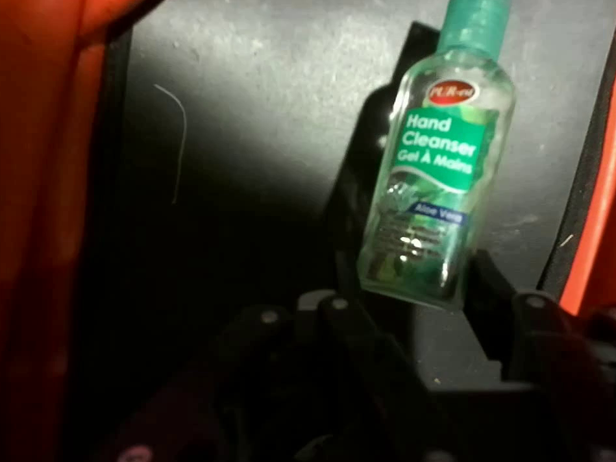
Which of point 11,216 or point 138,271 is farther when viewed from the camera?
point 138,271

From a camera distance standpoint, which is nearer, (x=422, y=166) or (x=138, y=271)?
(x=422, y=166)

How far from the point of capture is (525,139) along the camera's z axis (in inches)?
8.55

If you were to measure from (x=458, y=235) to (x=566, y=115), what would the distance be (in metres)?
0.115

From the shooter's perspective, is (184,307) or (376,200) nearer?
(376,200)

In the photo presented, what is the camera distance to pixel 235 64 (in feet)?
0.645

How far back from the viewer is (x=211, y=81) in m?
0.196

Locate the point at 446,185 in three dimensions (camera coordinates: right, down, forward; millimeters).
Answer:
(43, -14, 146)

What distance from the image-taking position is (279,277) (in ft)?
0.703

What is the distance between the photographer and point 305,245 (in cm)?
21.4

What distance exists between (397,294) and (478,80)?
0.071 metres

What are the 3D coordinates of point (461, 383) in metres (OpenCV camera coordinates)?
(0.078, 0.077, 0.239)

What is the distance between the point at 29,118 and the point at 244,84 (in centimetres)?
8.0

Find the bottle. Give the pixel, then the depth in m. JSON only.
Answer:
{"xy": [430, 173], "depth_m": 0.147}

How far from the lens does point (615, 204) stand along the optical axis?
0.749 feet

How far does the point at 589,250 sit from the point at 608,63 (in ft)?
0.291

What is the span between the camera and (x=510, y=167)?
21.9cm

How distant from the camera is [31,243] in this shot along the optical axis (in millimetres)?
177
